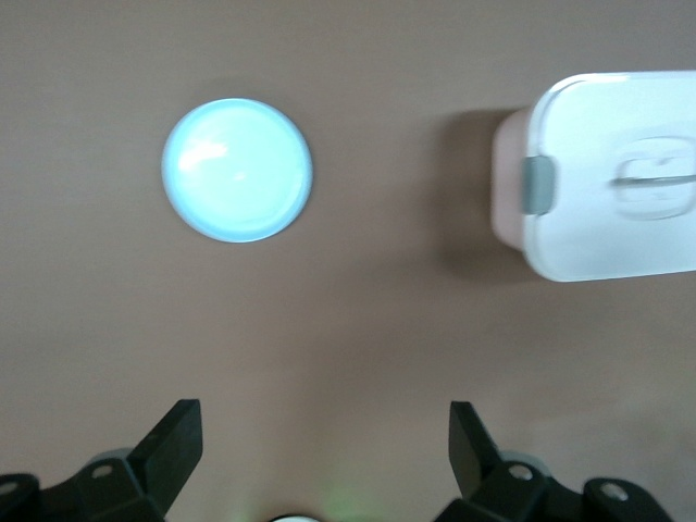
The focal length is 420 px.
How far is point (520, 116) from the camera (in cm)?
52.5
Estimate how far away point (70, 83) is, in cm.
52.1
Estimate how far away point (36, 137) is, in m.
0.53
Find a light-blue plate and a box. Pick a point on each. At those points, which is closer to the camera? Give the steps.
Light-blue plate: at (237, 170), depth ≈ 56.5 cm
Box: at (605, 178), depth ≈ 48.8 cm
Depths: 48.8 < 56.5
Closer to the camera: box
